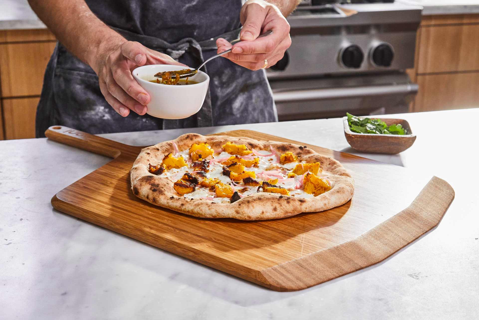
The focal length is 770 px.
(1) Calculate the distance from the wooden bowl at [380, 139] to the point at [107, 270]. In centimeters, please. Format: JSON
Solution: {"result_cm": 48.7}
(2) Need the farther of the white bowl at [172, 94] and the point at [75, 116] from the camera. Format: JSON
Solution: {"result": "point at [75, 116]"}
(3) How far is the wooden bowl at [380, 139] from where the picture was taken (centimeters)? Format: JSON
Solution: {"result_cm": 116.7}
